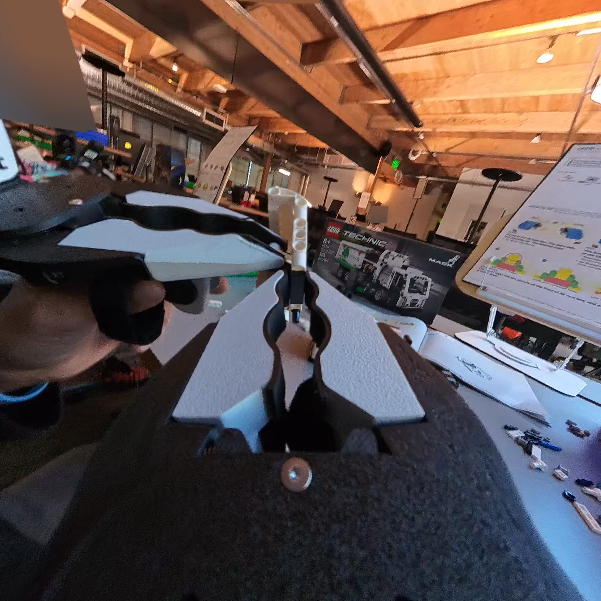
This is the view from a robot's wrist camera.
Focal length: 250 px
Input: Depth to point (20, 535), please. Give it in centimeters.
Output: 17.7 cm.
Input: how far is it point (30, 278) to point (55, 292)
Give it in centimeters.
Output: 2.7 cm.
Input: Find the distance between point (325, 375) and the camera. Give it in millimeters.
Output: 75 mm.
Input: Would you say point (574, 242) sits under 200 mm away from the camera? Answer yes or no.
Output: No.
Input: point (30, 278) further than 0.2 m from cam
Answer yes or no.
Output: No.
